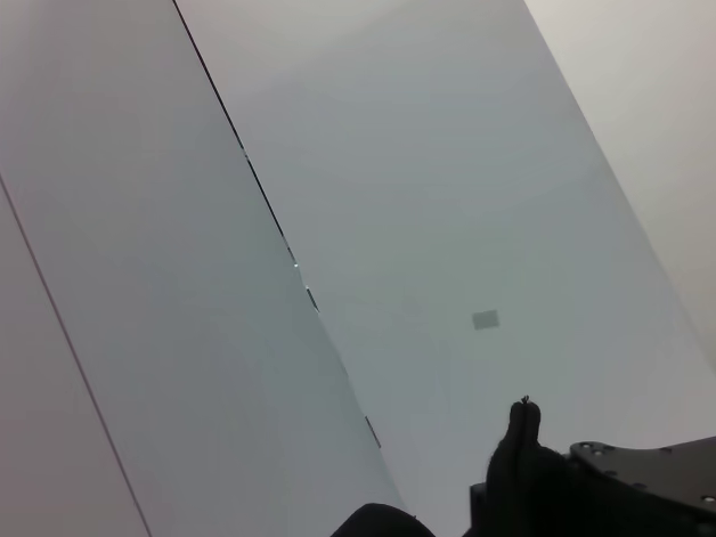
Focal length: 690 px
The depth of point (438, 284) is 87.1 cm.
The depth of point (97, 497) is 51.9 cm.
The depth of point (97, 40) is 77.3 cm.
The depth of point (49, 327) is 55.0 cm.
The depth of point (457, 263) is 86.1 cm.
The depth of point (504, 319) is 84.6 cm.
